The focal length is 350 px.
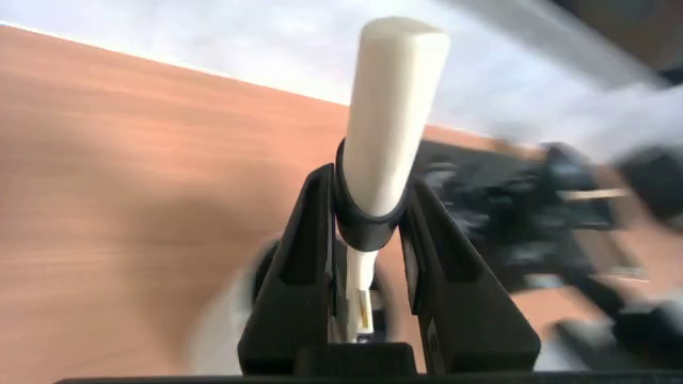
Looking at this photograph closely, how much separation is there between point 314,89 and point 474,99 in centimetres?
47.7

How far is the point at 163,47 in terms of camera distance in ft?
1.975

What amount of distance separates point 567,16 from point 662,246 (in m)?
1.098

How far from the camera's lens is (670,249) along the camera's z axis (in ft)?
4.159

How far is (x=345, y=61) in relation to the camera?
731mm

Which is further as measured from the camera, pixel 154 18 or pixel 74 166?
pixel 154 18

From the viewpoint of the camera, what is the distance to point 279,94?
693 mm

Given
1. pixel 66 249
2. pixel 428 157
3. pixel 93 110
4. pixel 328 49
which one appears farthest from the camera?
pixel 428 157

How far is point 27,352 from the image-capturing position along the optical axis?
0.309 m

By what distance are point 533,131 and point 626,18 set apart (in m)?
0.579

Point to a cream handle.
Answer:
[386,117]

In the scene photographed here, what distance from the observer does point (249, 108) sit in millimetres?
630

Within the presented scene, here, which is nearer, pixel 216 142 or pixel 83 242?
pixel 83 242

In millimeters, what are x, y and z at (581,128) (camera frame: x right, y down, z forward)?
(899, -250, 1288)

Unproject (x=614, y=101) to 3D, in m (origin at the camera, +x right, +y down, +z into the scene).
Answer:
(0.904, -0.310, 1.133)

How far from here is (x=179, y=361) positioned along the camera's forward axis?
1.212 ft

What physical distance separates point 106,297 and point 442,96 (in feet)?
2.796

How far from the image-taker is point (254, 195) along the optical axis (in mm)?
537
